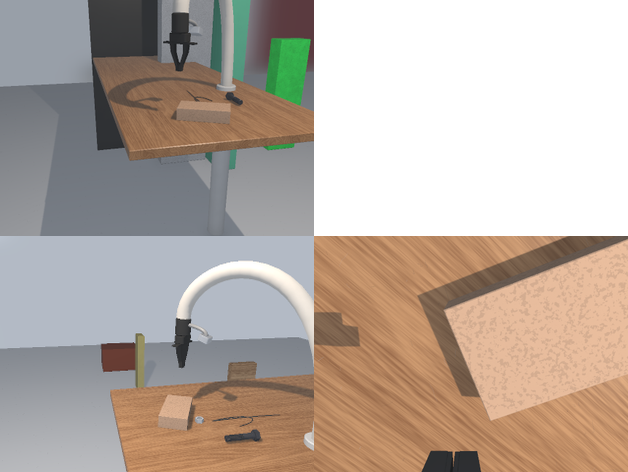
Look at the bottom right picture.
1. I need to know which of the surface at (452,292) and the box at (579,318) is farther from the camera.
Between the box at (579,318) and the surface at (452,292), the one that lies farther from the camera is the surface at (452,292).
2. Depth of the surface at (537,377) from the viewer?
The surface at (537,377) lies at roughly 24.5 cm from the camera.
3. For this image, determine the depth of the surface at (560,409).
The image puts the surface at (560,409) at a depth of 30.1 cm.
4. Is the surface at (338,467) more distant from the camera than 70 cm?
No
